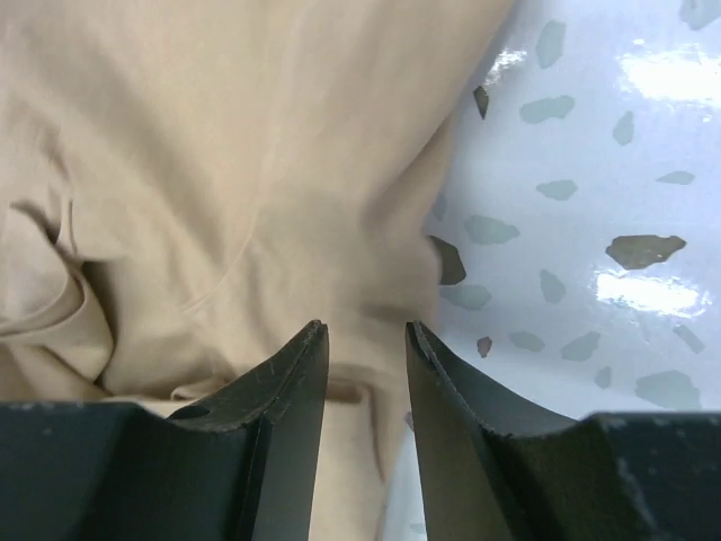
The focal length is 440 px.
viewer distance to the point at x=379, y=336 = 16.8cm
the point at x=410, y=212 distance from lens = 14.5cm
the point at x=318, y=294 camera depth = 17.2cm
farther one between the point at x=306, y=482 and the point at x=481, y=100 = The point at x=481, y=100
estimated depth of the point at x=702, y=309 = 13.0cm
